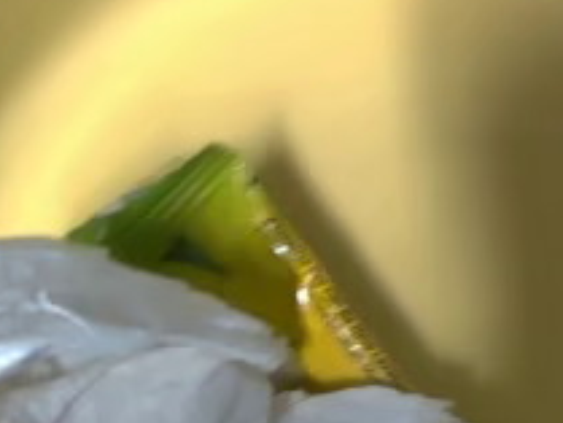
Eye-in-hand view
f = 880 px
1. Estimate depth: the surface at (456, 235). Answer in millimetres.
about 132 mm
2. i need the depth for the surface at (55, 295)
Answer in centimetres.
about 9.1 cm
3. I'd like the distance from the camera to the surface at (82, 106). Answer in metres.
about 0.124 m
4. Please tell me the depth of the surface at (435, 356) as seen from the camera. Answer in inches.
about 5.0 in
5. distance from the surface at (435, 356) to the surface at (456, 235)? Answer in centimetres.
about 1.8 cm
